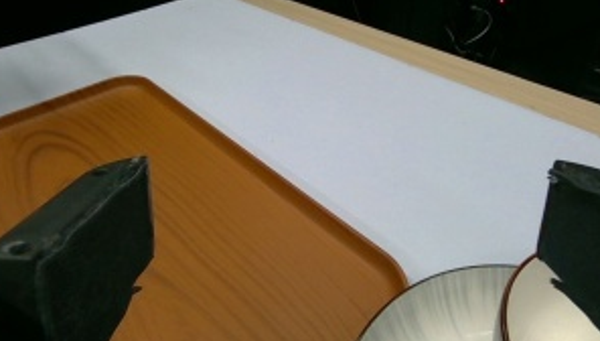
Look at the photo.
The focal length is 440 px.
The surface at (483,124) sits 0.392m from the camera.
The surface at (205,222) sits 0.307m from the camera.
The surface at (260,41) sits 0.549m from the camera.
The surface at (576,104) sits 0.452m from the camera.
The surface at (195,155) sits 0.366m from the camera.
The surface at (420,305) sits 0.224m from the camera.
